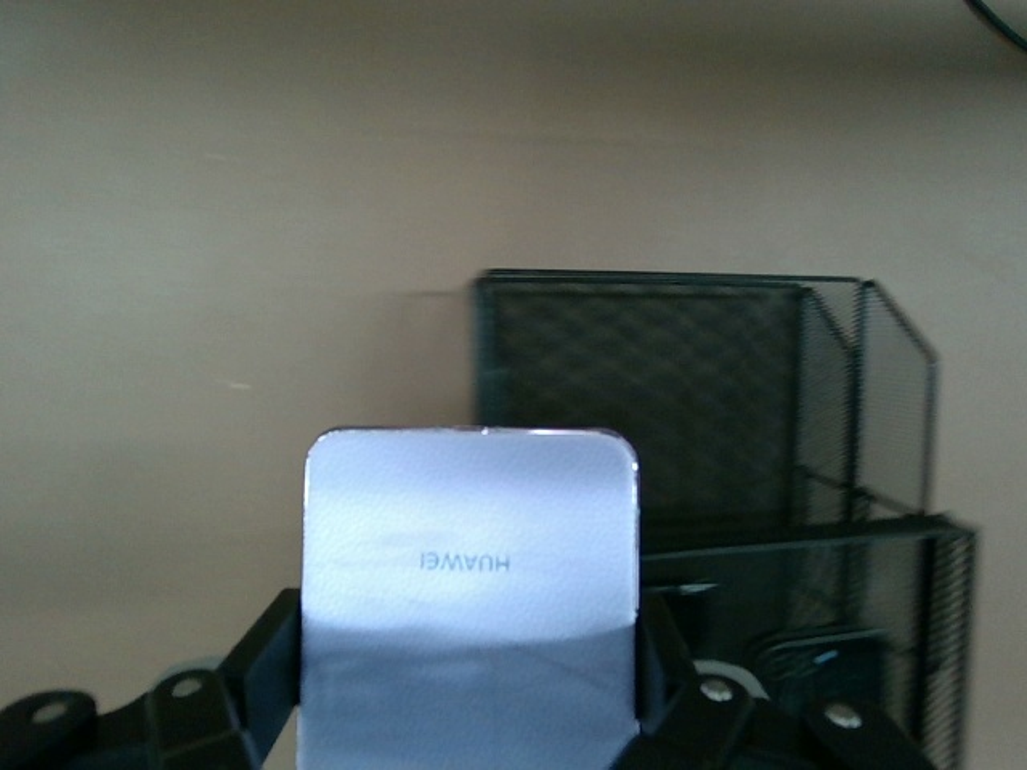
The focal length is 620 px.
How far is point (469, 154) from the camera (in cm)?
39.8
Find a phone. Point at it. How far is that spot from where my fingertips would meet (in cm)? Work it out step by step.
Where the fingertips would meet: at (476, 613), depth: about 16.4 cm
Phone: at (469, 602), depth: about 14.1 cm
Forward = object depth - fingertip depth = 14.1 - 16.4 = -2.3 cm
Right of the fingertips: about 0.0 cm
Down from the fingertips: about -1.1 cm
Straight-line distance = sqrt(forward^2 + right^2 + down^2) = sqrt((-2.3)^2 + 0.0^2 + (-1.1)^2) = 2.5 cm
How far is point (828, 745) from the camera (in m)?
0.094
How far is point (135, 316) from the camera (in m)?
0.372
